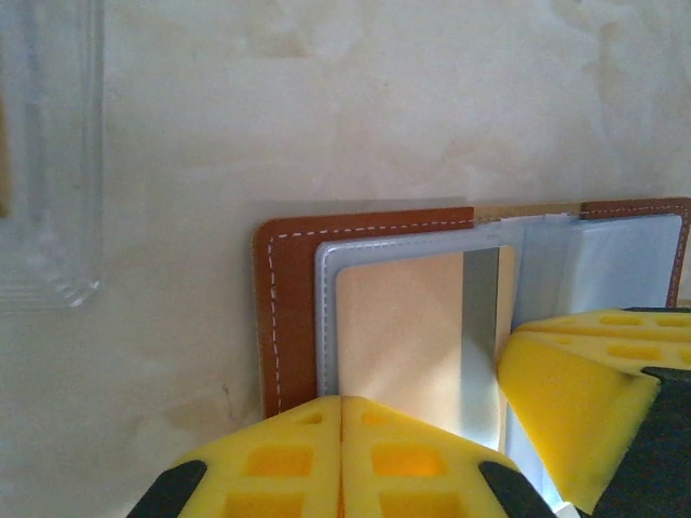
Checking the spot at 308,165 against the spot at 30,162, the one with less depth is the spot at 30,162.
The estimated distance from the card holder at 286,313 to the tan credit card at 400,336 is 1.2 in.
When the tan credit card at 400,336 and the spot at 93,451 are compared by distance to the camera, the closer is the spot at 93,451.
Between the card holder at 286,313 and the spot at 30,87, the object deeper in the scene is the card holder at 286,313.
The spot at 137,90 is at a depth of 2.8 in.
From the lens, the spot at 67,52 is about 2.6 in away.
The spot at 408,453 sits 2.8 in from the camera.
